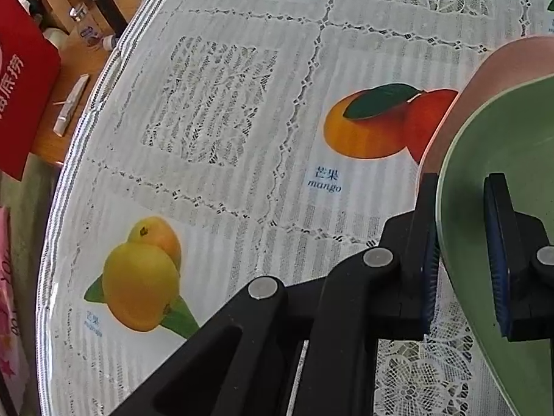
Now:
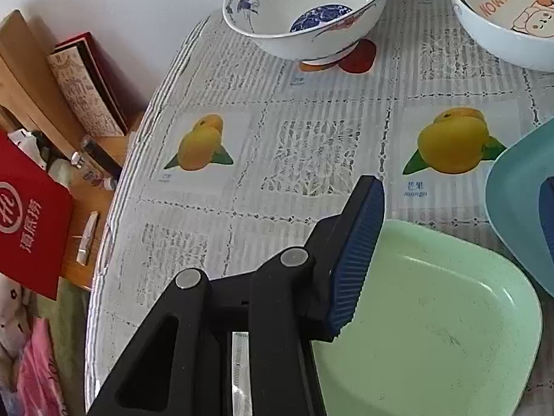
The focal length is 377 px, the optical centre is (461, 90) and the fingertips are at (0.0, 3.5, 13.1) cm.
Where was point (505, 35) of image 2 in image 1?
out of view
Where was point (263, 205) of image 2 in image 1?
[370, 16]
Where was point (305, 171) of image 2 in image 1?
out of view
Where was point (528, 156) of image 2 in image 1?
out of view
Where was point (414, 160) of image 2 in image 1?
out of view
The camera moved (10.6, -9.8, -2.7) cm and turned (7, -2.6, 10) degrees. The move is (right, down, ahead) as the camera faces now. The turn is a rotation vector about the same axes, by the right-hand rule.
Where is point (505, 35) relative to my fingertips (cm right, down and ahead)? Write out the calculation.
Same point in image 1: out of view, so can't triangulate
Depth ≈ 29.2 cm
Right of the camera = (x − centre x) × depth ÷ focal length = (505 − 461) × 29.2 ÷ 377 = 3.4 cm
Down from the camera = (y − centre y) × depth ÷ focal length = (35 − 90) × 29.2 ÷ 377 = -4.3 cm
From the fingertips = (right, down, depth) − fingertips = (3.4, -4.3, 29.2) − (0.0, 3.5, 13.1) = (3.4, -7.8, 16.1) cm
Is that point where the fingertips would close? no
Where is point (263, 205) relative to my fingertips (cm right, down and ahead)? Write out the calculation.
Same point in image 1: (370, 16)
Lens distortion: too large to triangulate
Depth ≈ 25.9 cm
Right of the camera ≈ -15.8 cm
Down from the camera ≈ 9.2 cm
From the fingertips = (right, down, depth) − fingertips = (-15.8, 9.2, 25.9) − (0.0, 3.5, 13.1) = (-15.8, 5.7, 12.8) cm
Is that point where the fingertips would close? no
